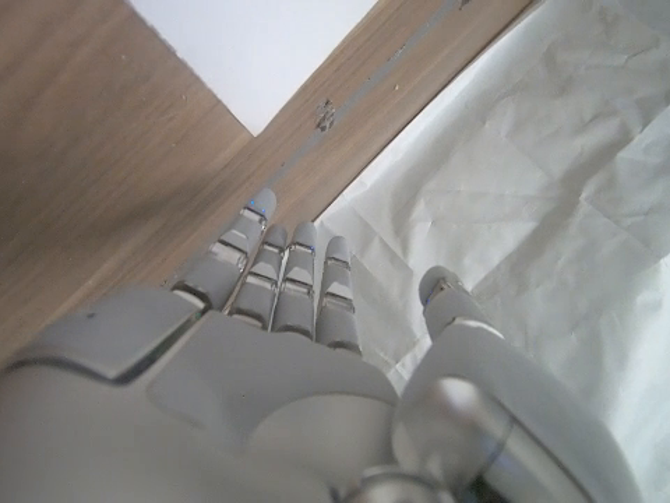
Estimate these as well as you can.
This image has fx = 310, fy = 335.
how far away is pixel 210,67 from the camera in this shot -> About 0.137m.
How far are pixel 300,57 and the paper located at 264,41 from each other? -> About 0.035m.
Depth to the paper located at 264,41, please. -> About 0.151m.
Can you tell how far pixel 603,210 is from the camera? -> About 0.472m.
